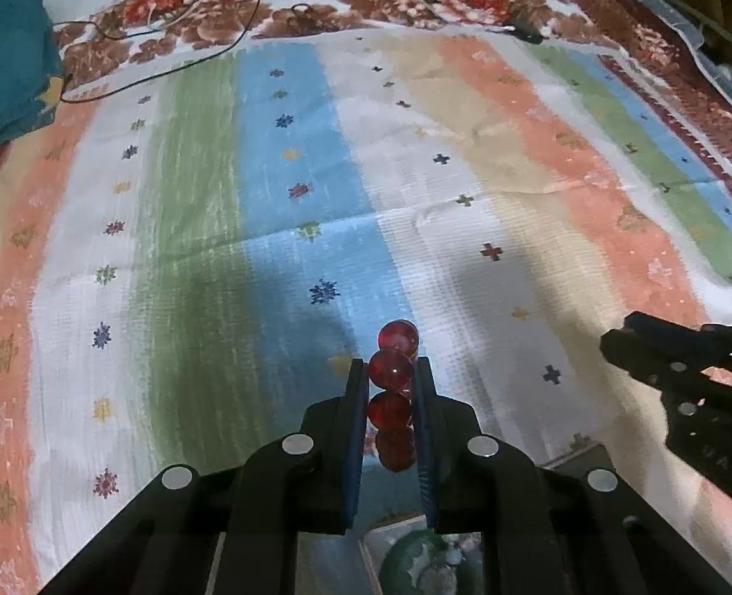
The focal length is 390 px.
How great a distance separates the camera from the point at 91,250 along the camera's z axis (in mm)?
306

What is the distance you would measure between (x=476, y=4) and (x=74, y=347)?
888 mm

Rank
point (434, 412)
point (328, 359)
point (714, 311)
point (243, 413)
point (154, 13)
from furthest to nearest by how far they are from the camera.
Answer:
1. point (154, 13)
2. point (714, 311)
3. point (328, 359)
4. point (243, 413)
5. point (434, 412)

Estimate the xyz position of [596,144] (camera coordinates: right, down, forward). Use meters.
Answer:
(0.308, -0.204, 0.430)

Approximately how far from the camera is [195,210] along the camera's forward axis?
1.109 feet

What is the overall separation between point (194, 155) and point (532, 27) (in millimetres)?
714

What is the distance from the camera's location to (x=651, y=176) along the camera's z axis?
1.366 feet

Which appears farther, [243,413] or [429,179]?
[429,179]

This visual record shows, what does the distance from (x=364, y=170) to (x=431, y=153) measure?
77mm

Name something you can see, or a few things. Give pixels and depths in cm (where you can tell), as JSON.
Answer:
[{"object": "jewelry box", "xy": [427, 577], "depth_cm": 19.0}, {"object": "striped bedspread", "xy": [255, 188], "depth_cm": 35.5}, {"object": "red bead bracelet", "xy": [393, 367]}]

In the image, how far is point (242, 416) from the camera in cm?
24.6

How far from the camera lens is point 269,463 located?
0.246ft

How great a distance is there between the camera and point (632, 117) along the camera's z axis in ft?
1.64

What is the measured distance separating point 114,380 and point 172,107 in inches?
14.22

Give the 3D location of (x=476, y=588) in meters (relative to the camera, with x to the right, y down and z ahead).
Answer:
(0.065, 0.184, 0.188)

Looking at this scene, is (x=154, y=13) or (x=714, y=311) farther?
(x=154, y=13)

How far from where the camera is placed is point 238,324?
0.928 feet

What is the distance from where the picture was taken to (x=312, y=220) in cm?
33.6
